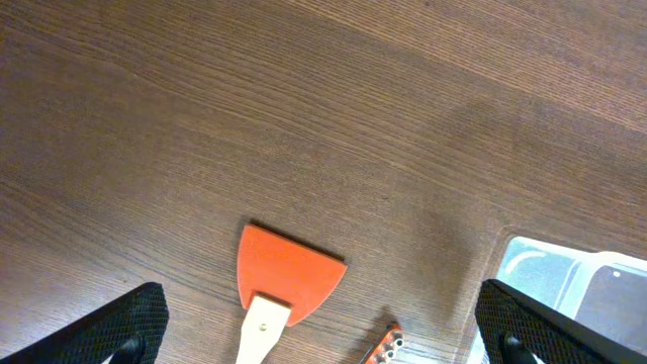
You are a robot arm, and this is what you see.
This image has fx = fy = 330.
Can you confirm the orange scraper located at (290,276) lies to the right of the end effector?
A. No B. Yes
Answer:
A.
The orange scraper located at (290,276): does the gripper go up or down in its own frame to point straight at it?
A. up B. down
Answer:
B.
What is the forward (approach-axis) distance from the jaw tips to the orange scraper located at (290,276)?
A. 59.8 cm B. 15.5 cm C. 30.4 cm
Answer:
B.
